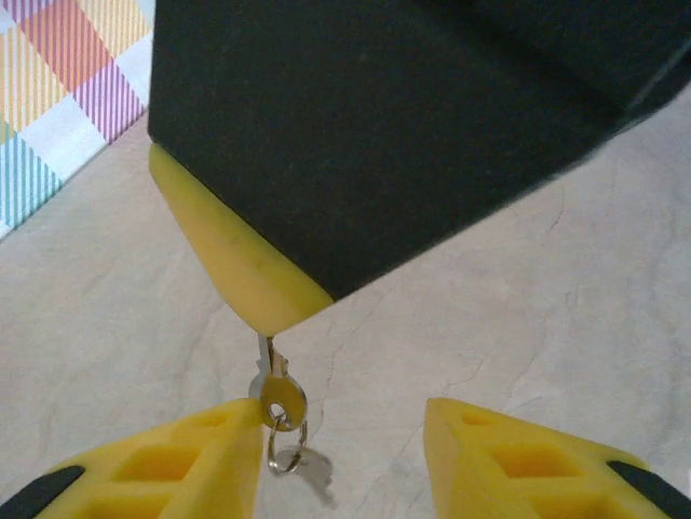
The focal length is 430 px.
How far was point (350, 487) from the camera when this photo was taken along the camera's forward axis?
260 millimetres

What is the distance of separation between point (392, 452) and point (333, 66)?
0.875 ft

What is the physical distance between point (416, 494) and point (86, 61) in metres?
0.655

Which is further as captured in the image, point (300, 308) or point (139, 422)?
point (139, 422)

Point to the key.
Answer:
(276, 391)

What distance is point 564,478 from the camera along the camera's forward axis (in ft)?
0.198

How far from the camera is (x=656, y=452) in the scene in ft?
0.783

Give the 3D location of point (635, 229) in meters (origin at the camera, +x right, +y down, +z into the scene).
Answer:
(0.236, -0.025, 0.335)

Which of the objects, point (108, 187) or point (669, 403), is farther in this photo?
point (108, 187)

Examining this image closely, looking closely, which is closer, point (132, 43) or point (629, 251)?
point (629, 251)

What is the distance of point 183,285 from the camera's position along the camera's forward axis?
1.310 ft

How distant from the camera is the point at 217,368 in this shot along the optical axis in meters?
0.334

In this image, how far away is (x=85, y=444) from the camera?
315 mm

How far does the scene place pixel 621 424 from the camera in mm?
251

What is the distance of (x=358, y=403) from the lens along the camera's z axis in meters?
0.293

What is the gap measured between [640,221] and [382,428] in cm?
26.5

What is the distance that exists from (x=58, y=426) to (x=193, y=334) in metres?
0.122

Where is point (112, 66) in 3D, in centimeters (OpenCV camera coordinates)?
(-32.9, -28.2, 61.0)

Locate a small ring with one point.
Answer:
(286,449)
